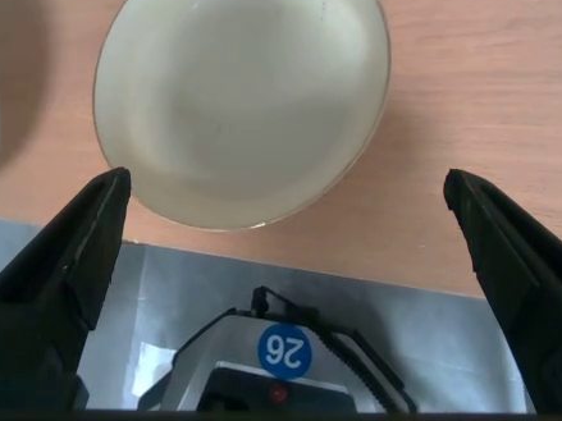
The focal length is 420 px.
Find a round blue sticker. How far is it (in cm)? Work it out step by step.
Pixel: (284, 351)
Edges: (284, 324), (284, 379)
Span in pixels = 379 - 324 = 55 px
Physical span: about 9.9 cm
Depth = focal length * physical span / span in pixels = 420 * 9.9 / 55 = 75.6 cm
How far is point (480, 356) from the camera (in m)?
0.811
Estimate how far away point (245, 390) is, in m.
0.779
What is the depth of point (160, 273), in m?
1.059
